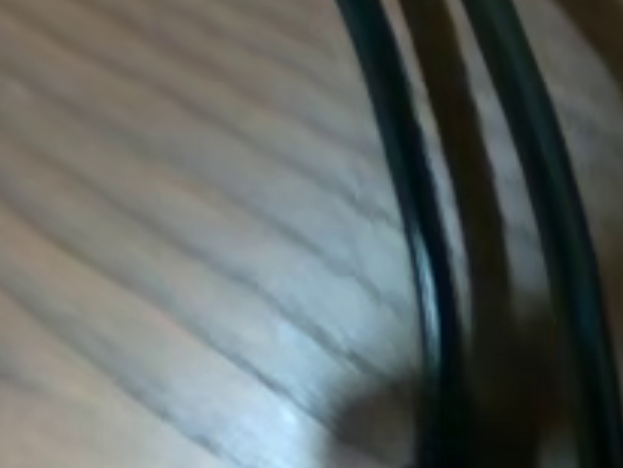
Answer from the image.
What is the depth value of the surface at (x=502, y=47)? Round it. Answer in a sentence.
The surface at (x=502, y=47) is at a depth of 0.10m.
What distance separates the surface at (x=420, y=399) from the camera? Round it. Answer in a sentence.
The image puts the surface at (x=420, y=399) at a depth of 0.11m.
What depth would a depth sensor at the camera report for the surface at (x=98, y=372)? Round it. Answer in a sentence.
The camera sees the surface at (x=98, y=372) at a depth of 0.13m.
Tell me the distance from the viewpoint to the surface at (x=445, y=238). Round it. Answer in a sentence.
The surface at (x=445, y=238) is at a depth of 0.11m.
